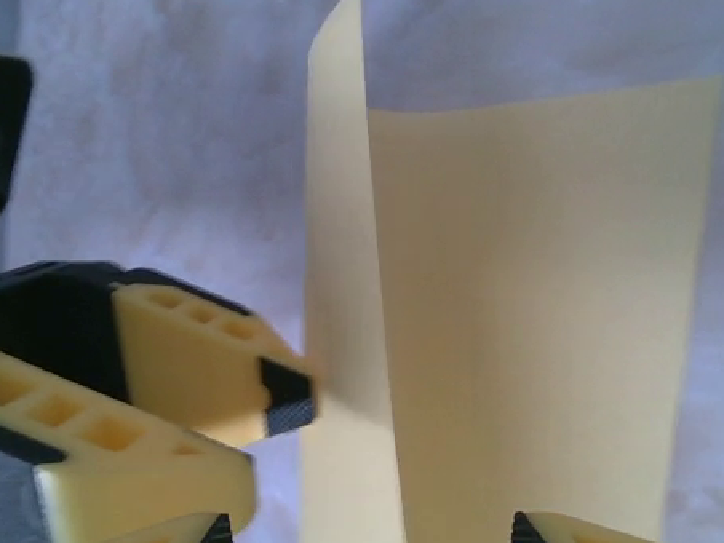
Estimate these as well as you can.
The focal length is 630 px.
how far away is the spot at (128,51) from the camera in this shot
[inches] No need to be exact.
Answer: 17in
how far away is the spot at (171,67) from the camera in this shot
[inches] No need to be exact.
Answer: 15in
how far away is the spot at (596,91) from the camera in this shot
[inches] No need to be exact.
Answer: 7in
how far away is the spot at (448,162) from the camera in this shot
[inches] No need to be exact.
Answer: 8in
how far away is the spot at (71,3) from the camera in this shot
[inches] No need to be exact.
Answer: 21in
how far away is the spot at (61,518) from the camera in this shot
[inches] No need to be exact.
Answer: 4in
